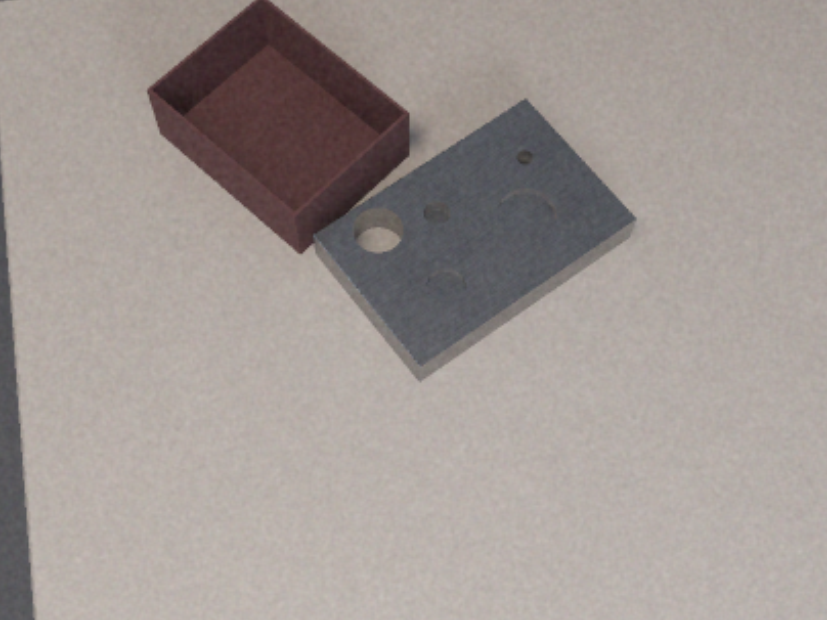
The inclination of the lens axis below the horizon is 64 degrees.
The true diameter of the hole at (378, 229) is 29 mm.
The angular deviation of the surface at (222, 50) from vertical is 0 degrees.
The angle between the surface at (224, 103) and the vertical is 90 degrees.
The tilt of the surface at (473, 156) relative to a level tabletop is 0 degrees.
